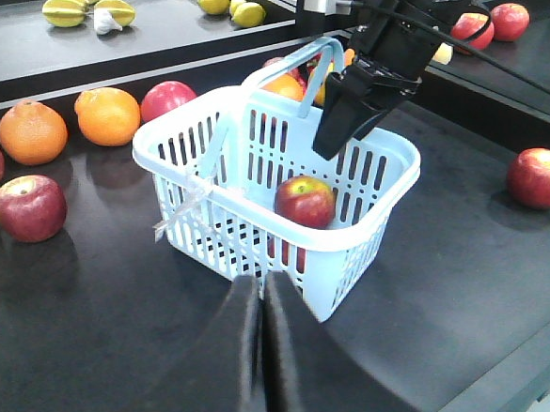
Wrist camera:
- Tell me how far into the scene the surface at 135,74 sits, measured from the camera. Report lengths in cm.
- 81.4cm or so.
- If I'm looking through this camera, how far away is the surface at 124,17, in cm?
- Close to 115.5cm.
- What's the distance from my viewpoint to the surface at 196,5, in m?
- Roughly 1.348m from the viewpoint.
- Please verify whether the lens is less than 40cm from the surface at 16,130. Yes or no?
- no
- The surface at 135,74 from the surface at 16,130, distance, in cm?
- 23.7cm or so.
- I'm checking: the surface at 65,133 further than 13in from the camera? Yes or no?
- yes
